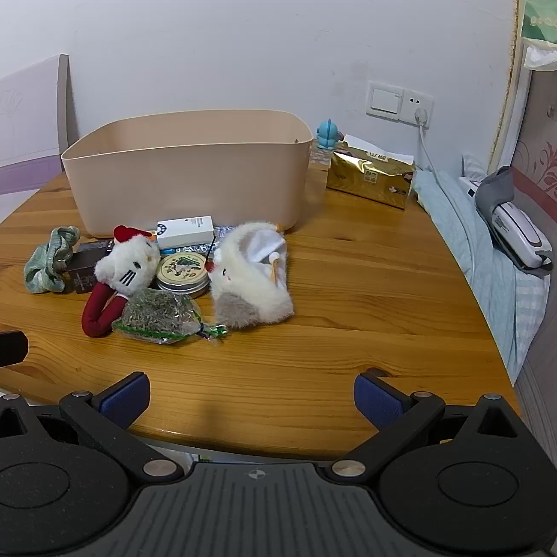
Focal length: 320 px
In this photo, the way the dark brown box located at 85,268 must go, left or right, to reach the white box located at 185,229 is right.
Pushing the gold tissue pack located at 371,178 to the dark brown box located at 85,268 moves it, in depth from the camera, closer
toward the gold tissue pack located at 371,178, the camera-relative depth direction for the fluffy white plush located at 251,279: farther
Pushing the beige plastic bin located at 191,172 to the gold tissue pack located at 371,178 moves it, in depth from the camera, farther
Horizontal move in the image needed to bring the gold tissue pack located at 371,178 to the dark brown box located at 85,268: left.
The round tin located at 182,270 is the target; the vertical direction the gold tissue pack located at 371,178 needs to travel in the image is down.
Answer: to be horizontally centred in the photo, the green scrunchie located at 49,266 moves right.
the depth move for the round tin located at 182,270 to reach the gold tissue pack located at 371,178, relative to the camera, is farther
